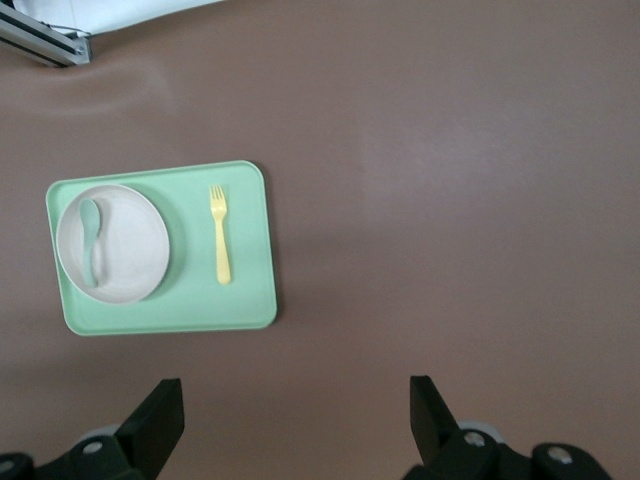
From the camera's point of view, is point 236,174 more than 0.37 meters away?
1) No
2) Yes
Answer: 2) Yes
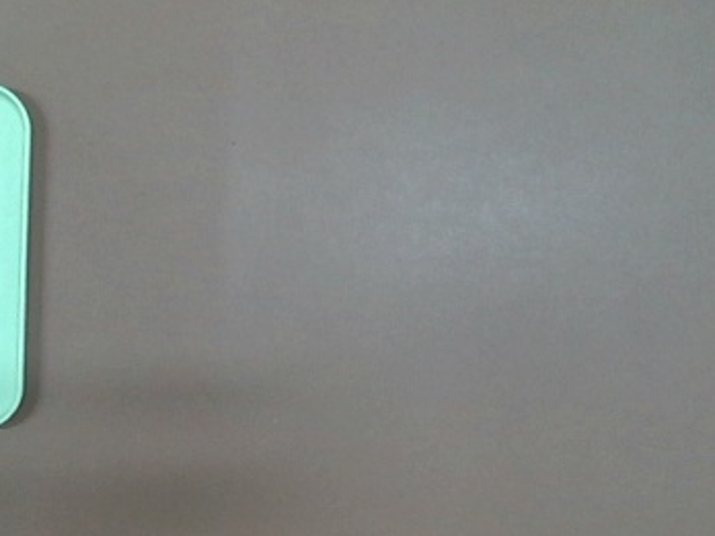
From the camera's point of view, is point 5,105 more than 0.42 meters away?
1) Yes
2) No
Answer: 1) Yes
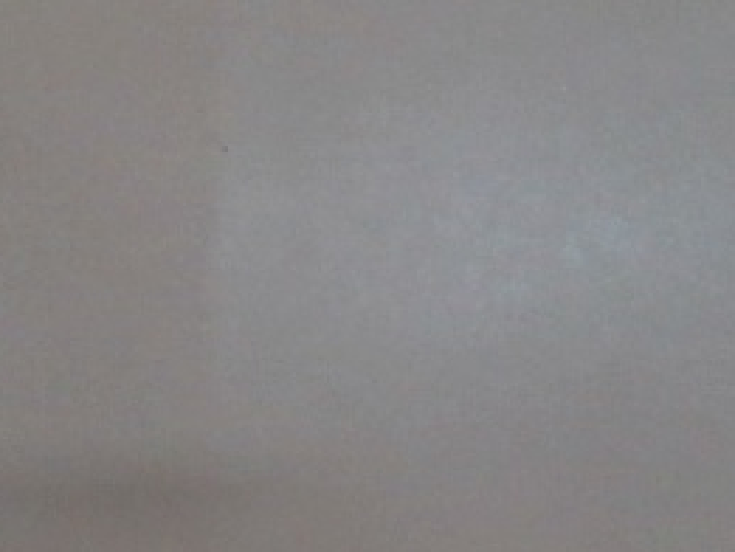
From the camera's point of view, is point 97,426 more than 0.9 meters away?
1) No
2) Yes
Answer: 1) No
